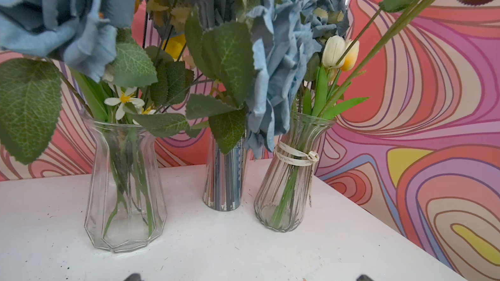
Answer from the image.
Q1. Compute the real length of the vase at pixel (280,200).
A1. 8.2 inches

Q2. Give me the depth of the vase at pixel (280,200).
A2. 15.4 inches

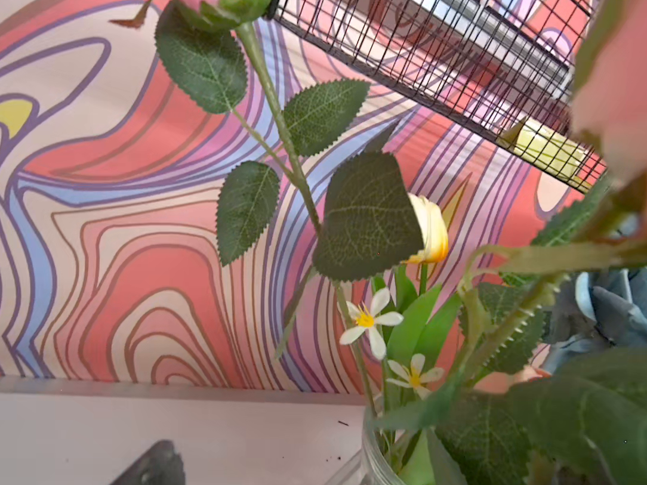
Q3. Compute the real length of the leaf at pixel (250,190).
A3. 1.9 inches

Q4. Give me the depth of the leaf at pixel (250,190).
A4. 7.6 inches

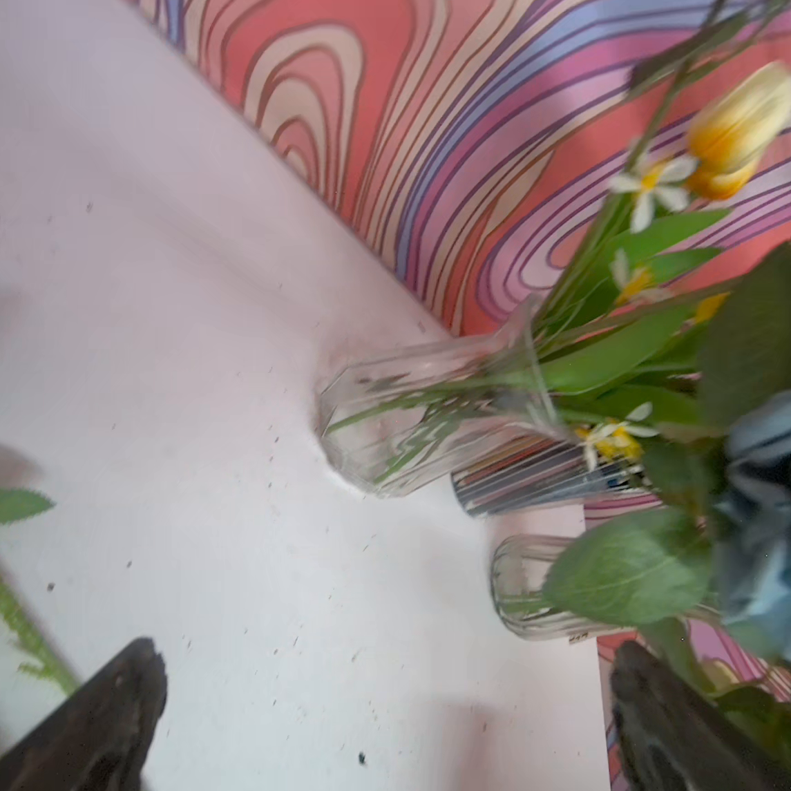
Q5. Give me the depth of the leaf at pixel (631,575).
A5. 5.9 inches

